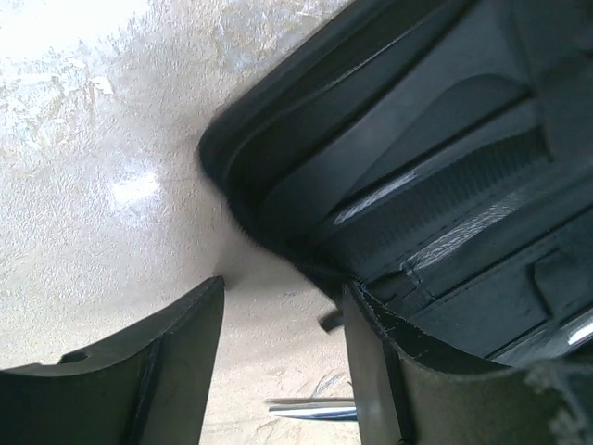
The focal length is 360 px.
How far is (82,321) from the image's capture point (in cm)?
15.0

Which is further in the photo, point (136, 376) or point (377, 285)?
point (377, 285)

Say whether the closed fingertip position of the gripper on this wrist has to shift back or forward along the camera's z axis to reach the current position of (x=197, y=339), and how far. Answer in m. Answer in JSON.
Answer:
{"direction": "back", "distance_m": 0.040}

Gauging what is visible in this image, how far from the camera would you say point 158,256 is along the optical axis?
0.456ft

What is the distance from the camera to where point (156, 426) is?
0.078 metres

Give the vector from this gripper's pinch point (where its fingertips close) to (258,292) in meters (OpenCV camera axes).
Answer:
(-0.011, 0.005, 0.008)

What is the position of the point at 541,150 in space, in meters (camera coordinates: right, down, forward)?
(0.089, -0.028, 0.133)

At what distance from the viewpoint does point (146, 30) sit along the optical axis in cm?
9.9

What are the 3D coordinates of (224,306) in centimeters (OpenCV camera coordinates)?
(-3.4, 3.5, 15.7)

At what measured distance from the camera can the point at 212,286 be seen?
0.130 meters

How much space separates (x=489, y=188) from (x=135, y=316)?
15.4cm

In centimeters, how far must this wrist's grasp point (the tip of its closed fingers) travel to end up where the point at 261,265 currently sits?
1.2

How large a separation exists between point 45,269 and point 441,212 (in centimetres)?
15.4

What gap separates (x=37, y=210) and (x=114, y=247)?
27 mm

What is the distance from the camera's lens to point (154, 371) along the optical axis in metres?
0.077

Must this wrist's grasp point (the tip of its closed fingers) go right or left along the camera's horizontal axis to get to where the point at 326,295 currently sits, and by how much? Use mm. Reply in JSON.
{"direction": "right", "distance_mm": 19}

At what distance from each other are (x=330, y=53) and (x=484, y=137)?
64 mm

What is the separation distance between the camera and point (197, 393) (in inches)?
4.32

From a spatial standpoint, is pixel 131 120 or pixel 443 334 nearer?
pixel 131 120

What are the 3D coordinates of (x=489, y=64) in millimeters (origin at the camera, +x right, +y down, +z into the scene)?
(61, -52, 116)

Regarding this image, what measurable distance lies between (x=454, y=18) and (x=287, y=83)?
0.176ft

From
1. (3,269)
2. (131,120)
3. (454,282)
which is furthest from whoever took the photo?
(454,282)

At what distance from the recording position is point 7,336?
14.9cm

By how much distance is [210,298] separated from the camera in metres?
0.124

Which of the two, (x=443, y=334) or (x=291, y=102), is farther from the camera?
(x=443, y=334)

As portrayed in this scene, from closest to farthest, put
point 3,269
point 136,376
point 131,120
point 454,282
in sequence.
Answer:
point 136,376 → point 131,120 → point 3,269 → point 454,282

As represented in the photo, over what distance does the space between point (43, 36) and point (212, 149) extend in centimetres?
5.3
